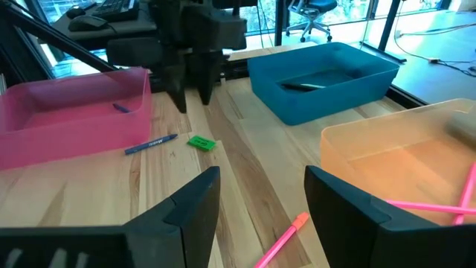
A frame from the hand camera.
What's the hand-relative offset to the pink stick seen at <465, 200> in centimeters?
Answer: 26.2 cm to the right, 12.3 cm down and 15.1 cm forward in the gripper frame.
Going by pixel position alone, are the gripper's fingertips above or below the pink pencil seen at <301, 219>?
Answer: The gripper's fingertips appear above the pink pencil seen at <301, 219> in the picture.
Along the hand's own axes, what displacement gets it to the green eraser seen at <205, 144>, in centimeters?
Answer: Using the gripper's own axes, the move from the fingertips to the green eraser seen at <205, 144> is 7.2 cm to the left, 10.1 cm down and 27.4 cm forward.
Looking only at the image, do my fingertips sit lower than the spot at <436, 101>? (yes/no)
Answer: Yes.
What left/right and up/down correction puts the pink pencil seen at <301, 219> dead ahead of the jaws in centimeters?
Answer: 5.9 cm to the right and 13.8 cm down, then it's aligned.
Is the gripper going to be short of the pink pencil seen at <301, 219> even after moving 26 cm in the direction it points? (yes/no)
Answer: No
